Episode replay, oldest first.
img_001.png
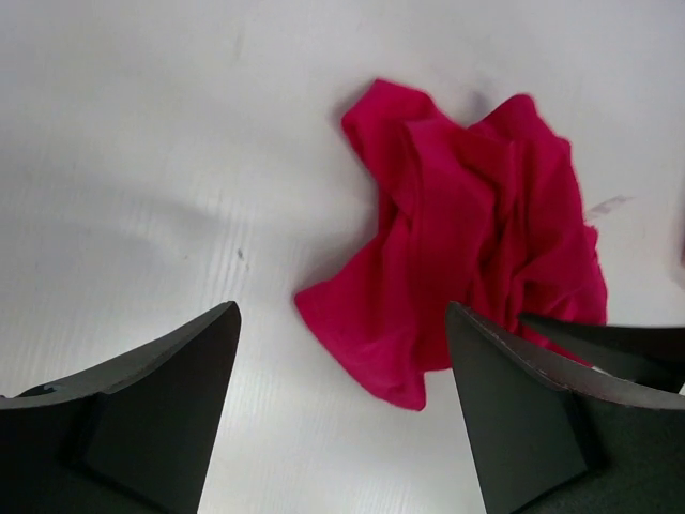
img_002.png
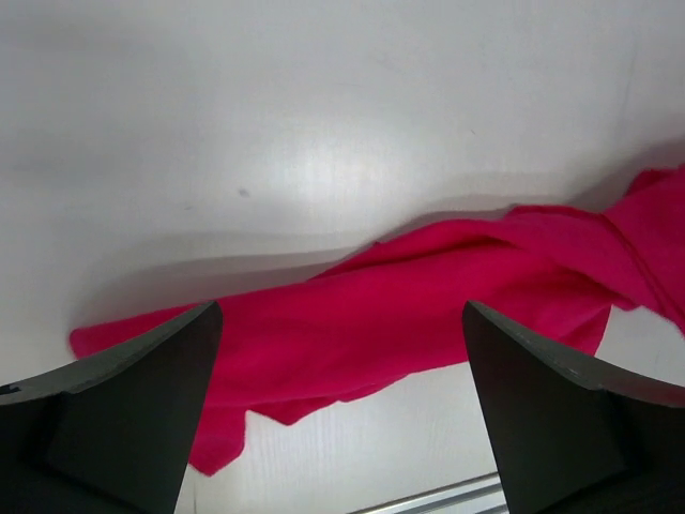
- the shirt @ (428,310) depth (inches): 11
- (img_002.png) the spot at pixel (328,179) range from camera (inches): 10
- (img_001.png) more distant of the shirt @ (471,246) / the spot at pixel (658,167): spot at pixel (658,167)
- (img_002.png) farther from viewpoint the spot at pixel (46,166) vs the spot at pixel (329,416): spot at pixel (329,416)
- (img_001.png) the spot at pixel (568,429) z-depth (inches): 3
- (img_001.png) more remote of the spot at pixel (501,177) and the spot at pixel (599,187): spot at pixel (599,187)
